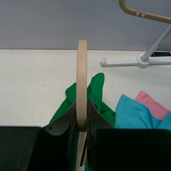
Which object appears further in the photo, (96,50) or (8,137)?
(96,50)

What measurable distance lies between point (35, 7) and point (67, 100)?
31.7 cm

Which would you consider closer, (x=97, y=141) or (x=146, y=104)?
(x=97, y=141)

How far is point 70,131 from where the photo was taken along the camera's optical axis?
70 mm

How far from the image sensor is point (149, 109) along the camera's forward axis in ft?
1.61

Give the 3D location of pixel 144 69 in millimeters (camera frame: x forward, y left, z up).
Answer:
(603, -260, 69)

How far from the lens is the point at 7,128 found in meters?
0.04

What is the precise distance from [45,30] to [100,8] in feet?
0.69

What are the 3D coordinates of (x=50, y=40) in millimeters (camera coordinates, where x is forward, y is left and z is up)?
(559, 140, 180)

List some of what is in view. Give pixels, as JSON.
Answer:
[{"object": "hanger", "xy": [81, 71]}]

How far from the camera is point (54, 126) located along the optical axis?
78mm

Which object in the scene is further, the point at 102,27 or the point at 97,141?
the point at 102,27

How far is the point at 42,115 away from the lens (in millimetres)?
479

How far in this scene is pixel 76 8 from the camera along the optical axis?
0.45m

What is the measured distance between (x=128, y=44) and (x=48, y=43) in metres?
0.34

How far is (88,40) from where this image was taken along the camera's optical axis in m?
0.57

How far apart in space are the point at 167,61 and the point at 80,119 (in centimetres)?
64.8

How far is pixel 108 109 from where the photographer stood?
469mm
